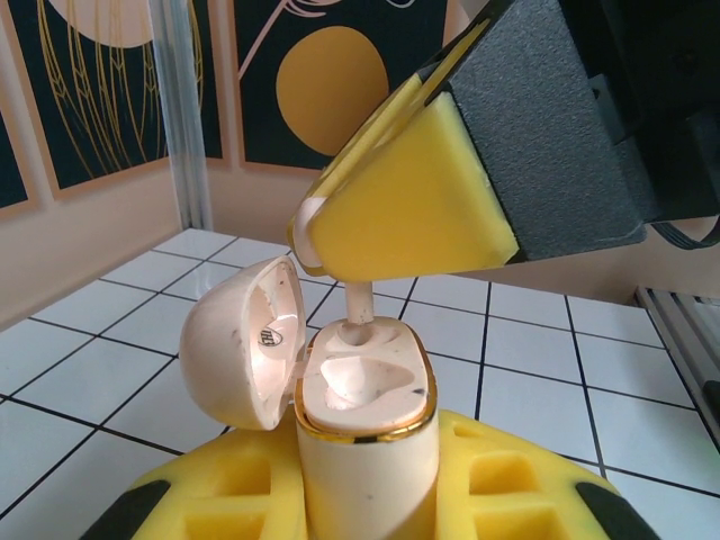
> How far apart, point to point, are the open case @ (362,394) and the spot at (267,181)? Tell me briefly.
roughly 71.4cm
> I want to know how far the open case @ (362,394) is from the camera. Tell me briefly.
Estimated at 7.4cm.
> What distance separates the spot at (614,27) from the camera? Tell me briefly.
Depth: 9.8cm.
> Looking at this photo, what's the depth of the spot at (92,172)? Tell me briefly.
60.5cm.
